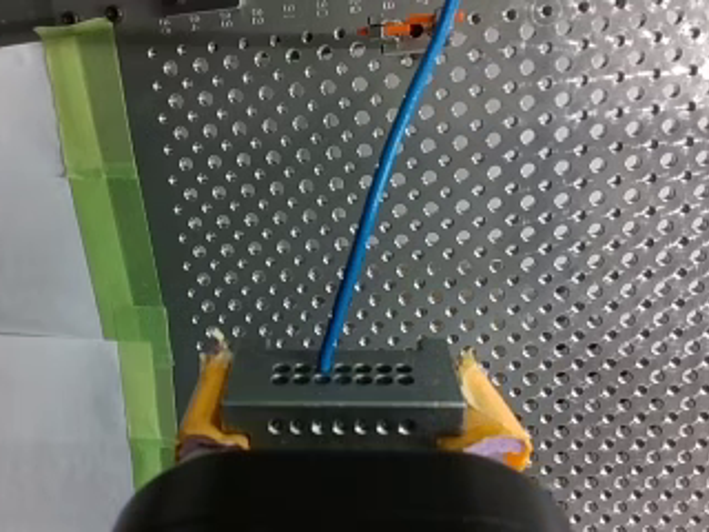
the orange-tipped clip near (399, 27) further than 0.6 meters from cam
No
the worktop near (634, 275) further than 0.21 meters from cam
Yes
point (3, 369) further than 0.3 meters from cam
Yes
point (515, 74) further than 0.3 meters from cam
Yes
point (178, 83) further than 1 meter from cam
No
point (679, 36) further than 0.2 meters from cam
Yes
